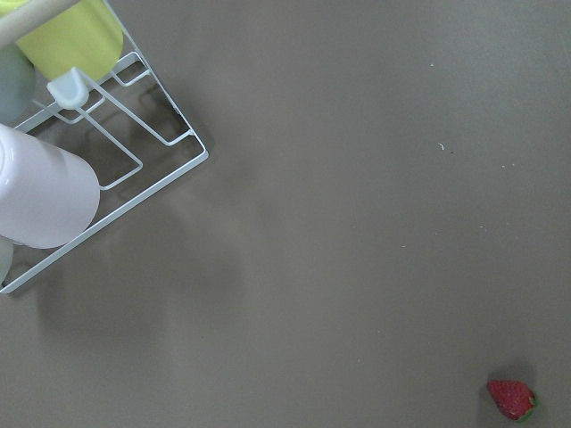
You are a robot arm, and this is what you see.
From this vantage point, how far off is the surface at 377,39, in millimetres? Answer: 424
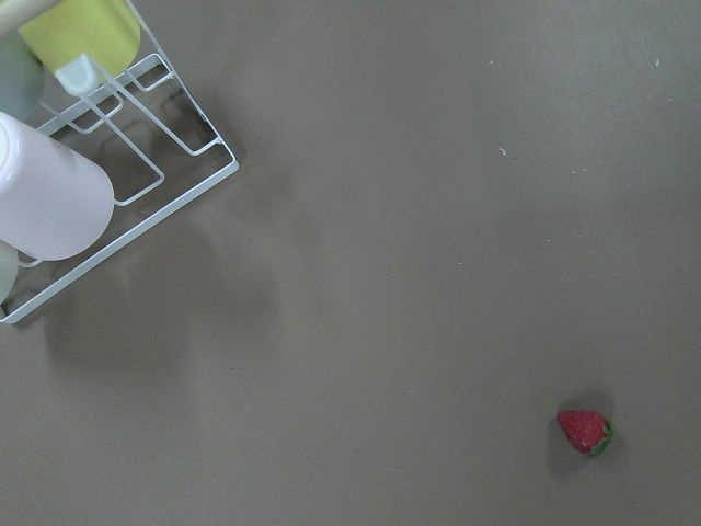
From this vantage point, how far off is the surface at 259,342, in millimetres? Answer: 402
